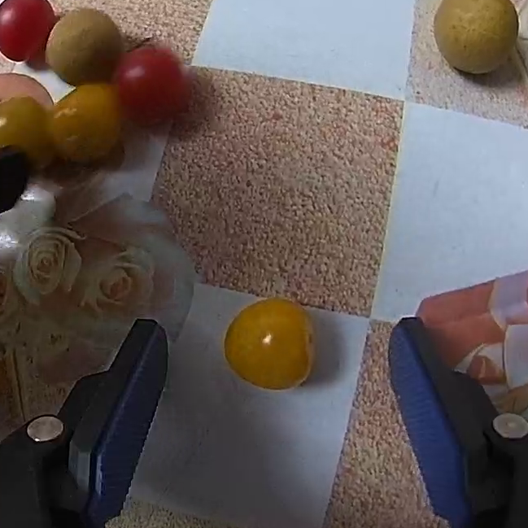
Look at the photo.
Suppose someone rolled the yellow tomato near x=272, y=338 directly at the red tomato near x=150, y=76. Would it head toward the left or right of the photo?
left
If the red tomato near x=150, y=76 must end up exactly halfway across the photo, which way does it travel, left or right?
right
